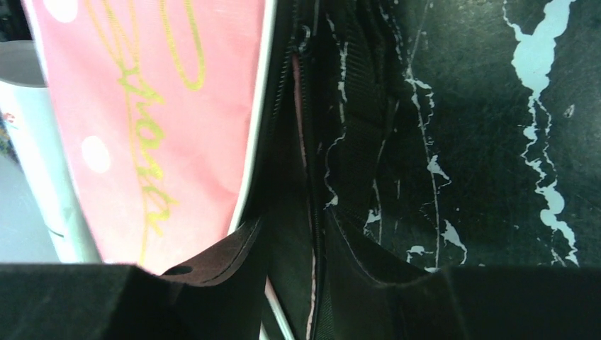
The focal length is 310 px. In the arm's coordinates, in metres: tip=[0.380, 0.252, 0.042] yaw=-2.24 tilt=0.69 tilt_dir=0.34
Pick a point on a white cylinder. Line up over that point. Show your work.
White cylinder: pixel (25, 105)
Spot straight below the gripper: (326, 189)
Offset right in the image ≈ -0.215 m
Offset up in the image ≈ 0.025 m
Image right, in the arm's axes = (cos(yaw), sin(yaw)) = (cos(-2.24), sin(-2.24)) = (-0.620, -0.784)
Image up, in the arm's axes = (-sin(yaw), cos(yaw)) = (0.784, -0.620)
Move = offset right × image right + offset up × image up = -0.215 × (-0.620, -0.784) + 0.025 × (0.784, -0.620) = (0.153, 0.153) m
New position = tip + move = (0.380, 0.252) + (0.153, 0.153) = (0.533, 0.405) m
Distance to move = √(0.153² + 0.153²) = 0.216 m
Already lined up (within 0.02 m)? 0.216 ≥ 0.02, so no
